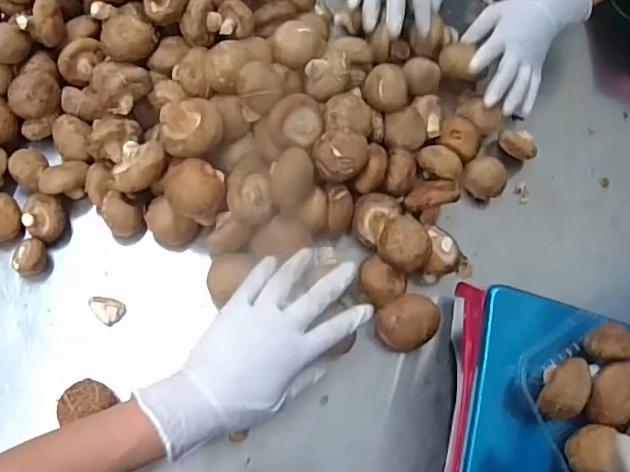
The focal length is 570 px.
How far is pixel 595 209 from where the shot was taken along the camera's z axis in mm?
588

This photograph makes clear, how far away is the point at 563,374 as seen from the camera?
0.349 m

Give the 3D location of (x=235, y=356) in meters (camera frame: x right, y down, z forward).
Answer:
(-0.056, 0.085, 0.390)

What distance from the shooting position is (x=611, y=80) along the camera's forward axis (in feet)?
2.205

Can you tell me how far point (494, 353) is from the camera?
393mm

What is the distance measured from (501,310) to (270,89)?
9.91 inches

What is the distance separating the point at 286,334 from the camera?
41.0cm

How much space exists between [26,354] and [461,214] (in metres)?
0.434

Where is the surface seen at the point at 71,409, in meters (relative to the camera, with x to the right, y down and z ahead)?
(-0.190, 0.130, 0.395)

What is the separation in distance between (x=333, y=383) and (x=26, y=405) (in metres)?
0.270

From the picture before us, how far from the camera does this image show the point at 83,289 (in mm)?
470

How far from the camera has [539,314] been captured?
40.5cm

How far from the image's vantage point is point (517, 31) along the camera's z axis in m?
0.568

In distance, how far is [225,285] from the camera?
0.473 m

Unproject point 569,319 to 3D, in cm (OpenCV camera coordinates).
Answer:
(19.8, 5.7, 40.4)
